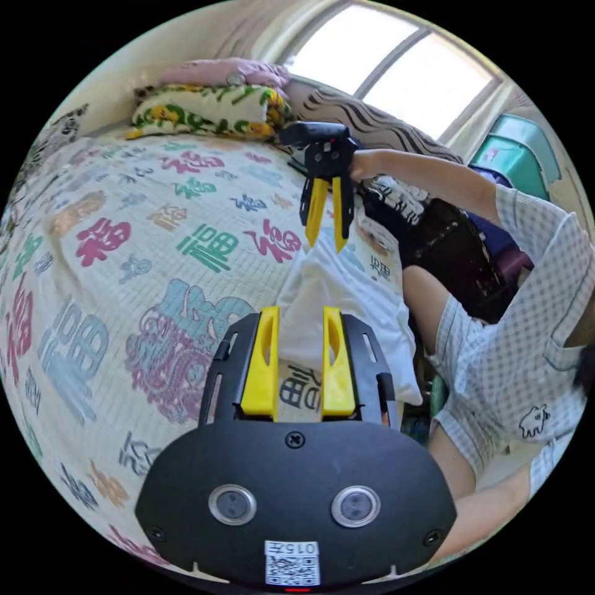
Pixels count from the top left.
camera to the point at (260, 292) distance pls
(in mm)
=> 310 millimetres
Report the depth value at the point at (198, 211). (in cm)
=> 33.3 centimetres
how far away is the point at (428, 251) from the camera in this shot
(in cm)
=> 80.6 centimetres
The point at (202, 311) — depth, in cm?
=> 24.7 centimetres
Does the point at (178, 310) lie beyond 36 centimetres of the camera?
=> no
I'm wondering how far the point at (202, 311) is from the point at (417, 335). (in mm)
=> 759 millimetres
